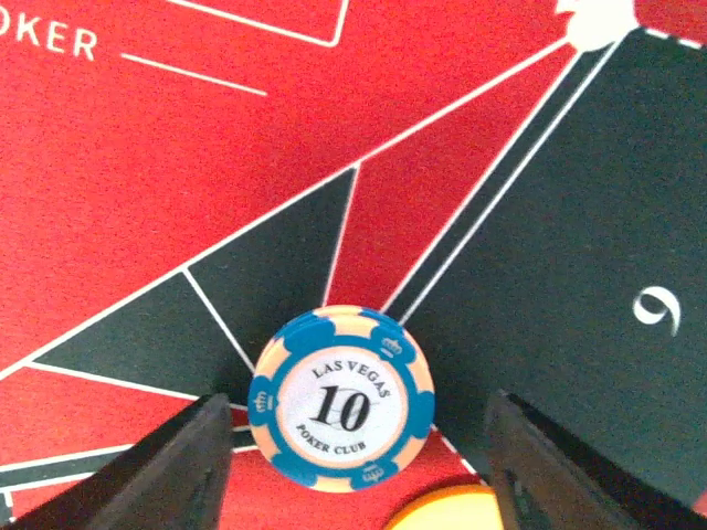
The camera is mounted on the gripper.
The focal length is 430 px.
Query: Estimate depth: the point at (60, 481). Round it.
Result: ~0.10 metres.
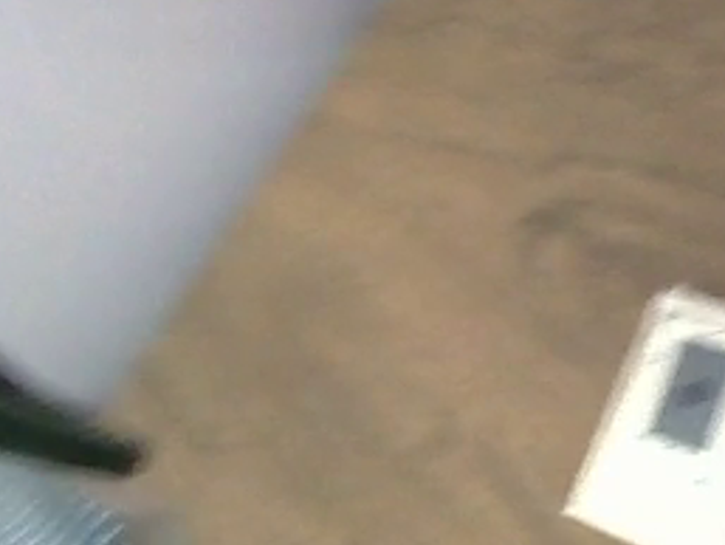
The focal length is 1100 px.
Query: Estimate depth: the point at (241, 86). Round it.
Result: ~0.71 metres.
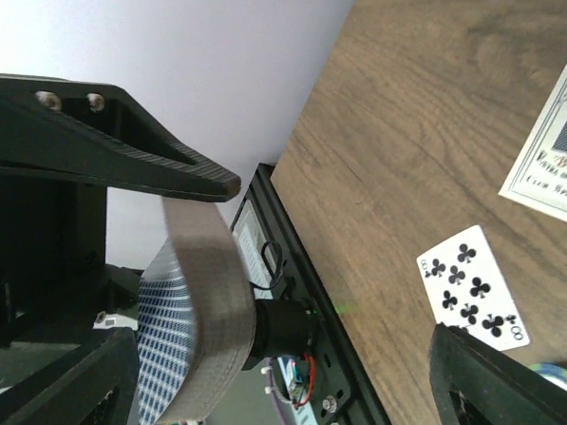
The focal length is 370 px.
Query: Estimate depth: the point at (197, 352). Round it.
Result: ~0.09 metres.
